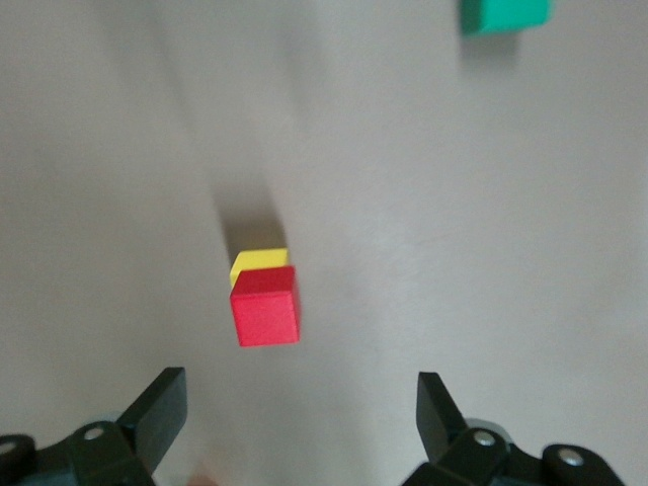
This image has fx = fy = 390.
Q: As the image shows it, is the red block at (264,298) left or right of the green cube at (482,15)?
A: left
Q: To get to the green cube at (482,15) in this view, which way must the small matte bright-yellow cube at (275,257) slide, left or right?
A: right
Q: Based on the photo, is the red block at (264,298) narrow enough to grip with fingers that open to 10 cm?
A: yes
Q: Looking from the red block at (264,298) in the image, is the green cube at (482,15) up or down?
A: up
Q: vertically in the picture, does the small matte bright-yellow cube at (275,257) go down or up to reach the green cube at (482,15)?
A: up
